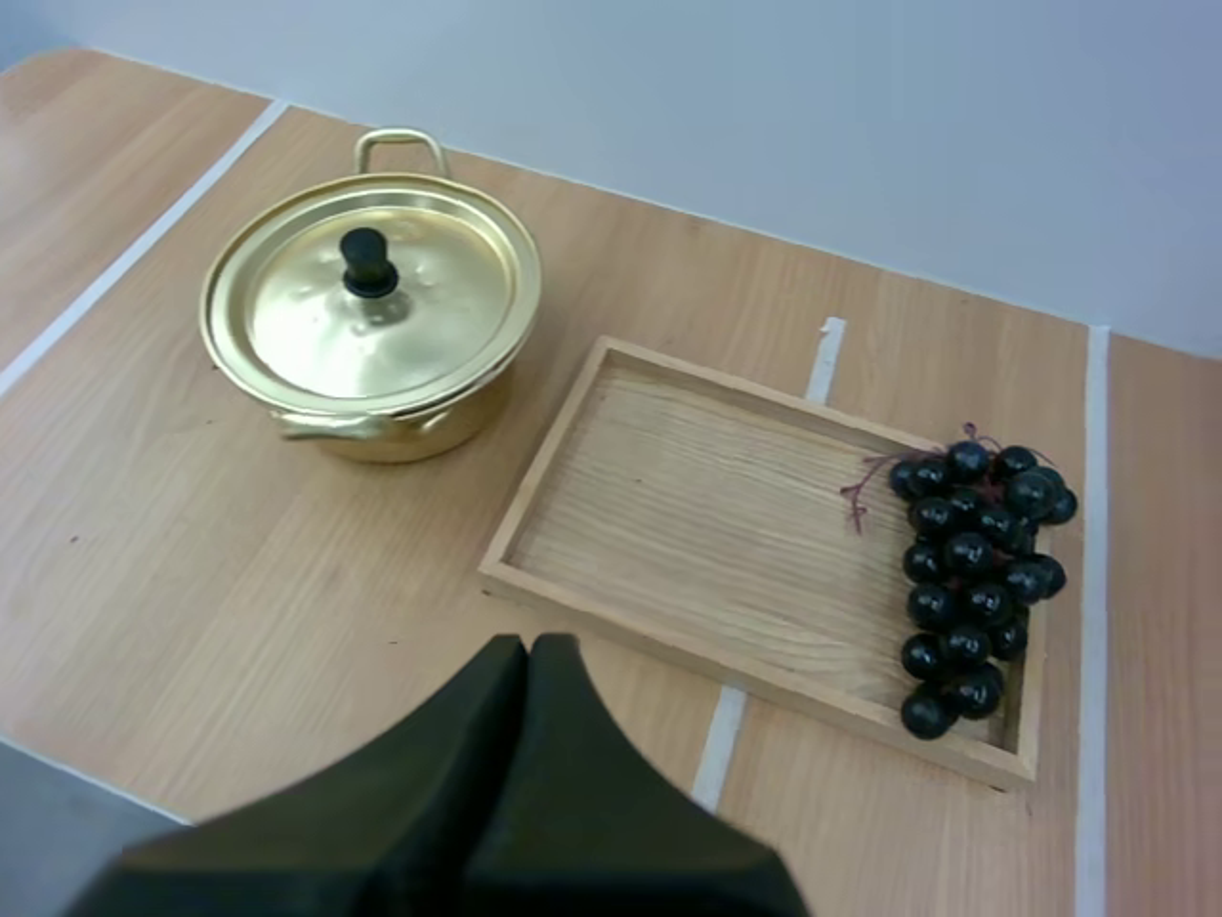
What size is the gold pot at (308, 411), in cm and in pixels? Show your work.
Actual span: about 16.7 cm
Edge pixels: (277, 202), (491, 417)
Apparent span = sqrt((491 - 277)^2 + (417 - 202)^2) = 303 px
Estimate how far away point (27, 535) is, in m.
0.38
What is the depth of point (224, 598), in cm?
36.5
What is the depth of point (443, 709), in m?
0.09
